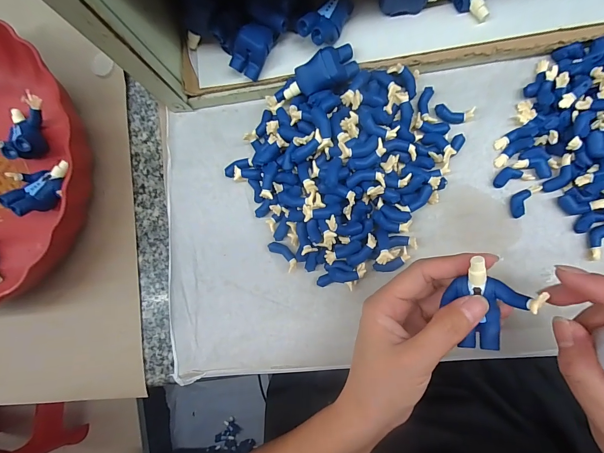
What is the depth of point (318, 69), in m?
0.221
